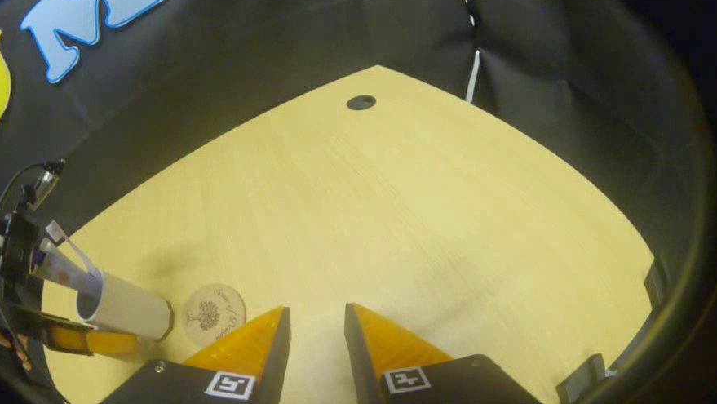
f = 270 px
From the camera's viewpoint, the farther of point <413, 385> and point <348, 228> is point <348, 228>.
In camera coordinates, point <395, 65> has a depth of 574 mm.
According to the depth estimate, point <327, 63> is 515 mm from the camera.
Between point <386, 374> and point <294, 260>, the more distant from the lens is point <294, 260>.
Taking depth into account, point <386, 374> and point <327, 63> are 605 mm apart.
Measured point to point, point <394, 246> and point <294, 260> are 113 mm apart.
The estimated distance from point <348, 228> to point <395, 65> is 498 mm.
